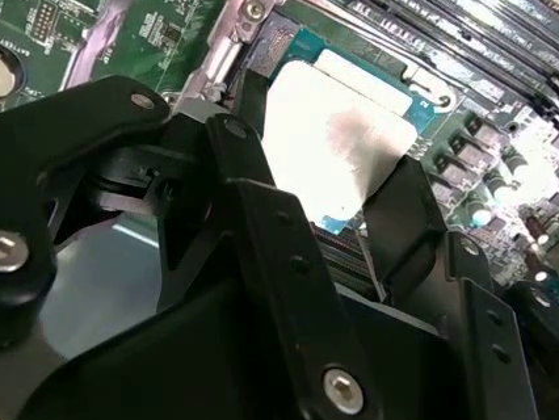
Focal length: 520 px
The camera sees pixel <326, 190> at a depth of 0.162m.
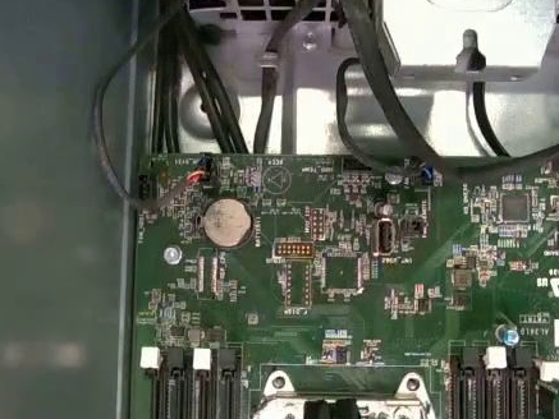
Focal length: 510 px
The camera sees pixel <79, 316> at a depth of 0.176m.
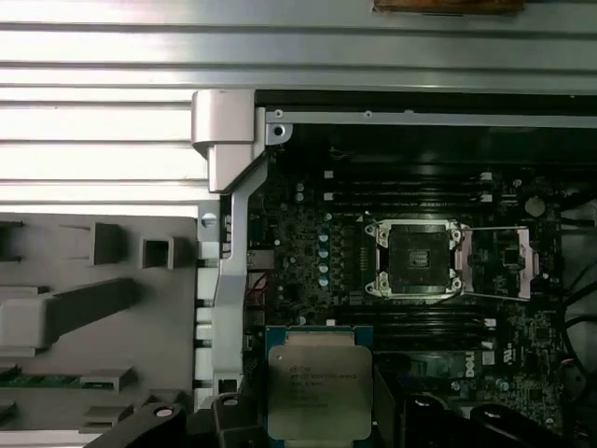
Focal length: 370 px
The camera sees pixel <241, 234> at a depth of 0.216m.
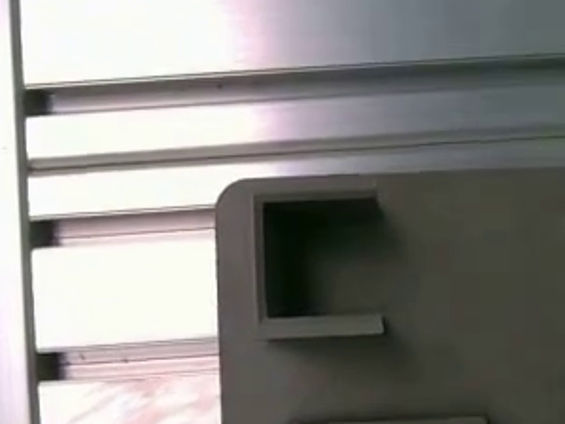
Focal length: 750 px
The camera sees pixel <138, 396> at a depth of 0.226m.
